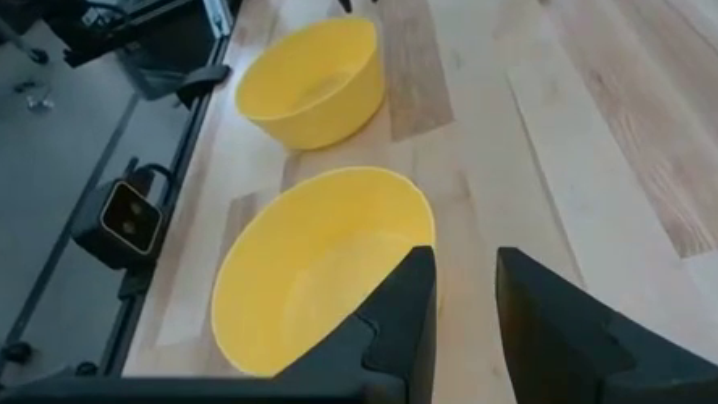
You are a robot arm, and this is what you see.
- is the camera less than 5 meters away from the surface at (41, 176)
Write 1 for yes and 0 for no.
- 1
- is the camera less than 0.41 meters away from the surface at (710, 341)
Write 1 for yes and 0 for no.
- 1
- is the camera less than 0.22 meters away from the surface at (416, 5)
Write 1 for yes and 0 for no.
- 0
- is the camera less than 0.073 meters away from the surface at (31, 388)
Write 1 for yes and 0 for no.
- 1
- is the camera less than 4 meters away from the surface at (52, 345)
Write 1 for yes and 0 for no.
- 1
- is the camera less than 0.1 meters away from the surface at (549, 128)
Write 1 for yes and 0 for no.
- 0
